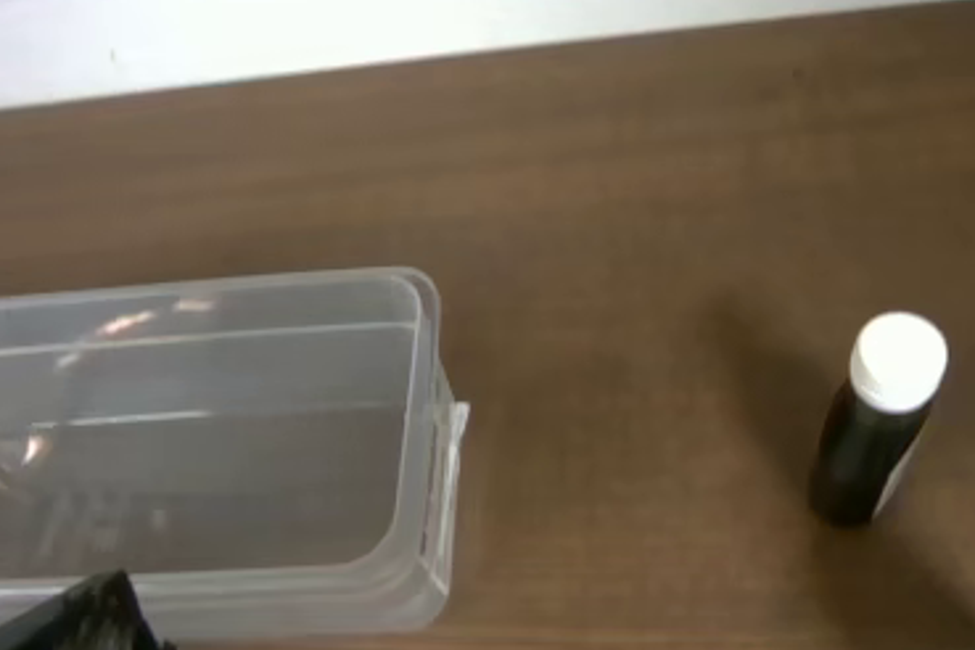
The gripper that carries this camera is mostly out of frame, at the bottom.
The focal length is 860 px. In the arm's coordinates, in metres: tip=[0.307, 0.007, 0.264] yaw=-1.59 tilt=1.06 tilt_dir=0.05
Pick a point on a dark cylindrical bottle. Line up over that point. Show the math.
Dark cylindrical bottle: at (881, 405)
Going straight down, the gripper lands: below the image
Gap right in the image ≈ 0.092 m
Gap up in the image ≈ 0.122 m
Image right, in the arm's axes = (cos(yaw), sin(yaw)) = (cos(-1.59), sin(-1.59)) = (-0.019, -1.000)
Image up, in the arm's axes = (-sin(yaw), cos(yaw)) = (1.000, -0.019)
Move = gap right × image right + gap up × image up = 0.092 × (-0.019, -1.000) + 0.122 × (1.000, -0.019) = (0.120, -0.094) m
New position = tip + move = (0.307, 0.007) + (0.120, -0.094) = (0.427, -0.087) m
Distance to move = √(0.120² + (-0.094)²) = 0.152 m
Already lined up (within 0.02 m)? 0.152 ≥ 0.02, so no
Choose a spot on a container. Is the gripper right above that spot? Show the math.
Container: at (194, 432)
Going straight down, the gripper lands: below the image
Gap right in the image ≈ -0.226 m
Gap up in the image ≈ 0.181 m
Image right, in the arm's axes = (cos(yaw), sin(yaw)) = (cos(-1.59), sin(-1.59)) = (-0.019, -1.000)
Image up, in the arm's axes = (-sin(yaw), cos(yaw)) = (1.000, -0.019)
Move = gap right × image right + gap up × image up = -0.226 × (-0.019, -1.000) + 0.181 × (1.000, -0.019) = (0.185, 0.223) m
New position = tip + move = (0.307, 0.007) + (0.185, 0.223) = (0.492, 0.230) m
Distance to move = √(0.185² + 0.223²) = 0.290 m
Lined up (within 0.02 m)? 0.290 ≥ 0.02, so no
